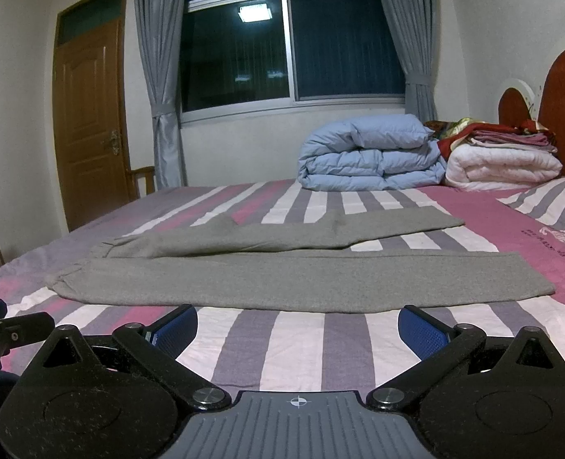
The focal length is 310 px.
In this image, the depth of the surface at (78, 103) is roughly 190.1 cm.
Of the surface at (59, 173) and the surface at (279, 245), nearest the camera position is the surface at (279, 245).
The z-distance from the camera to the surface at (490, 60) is 128.2 cm.
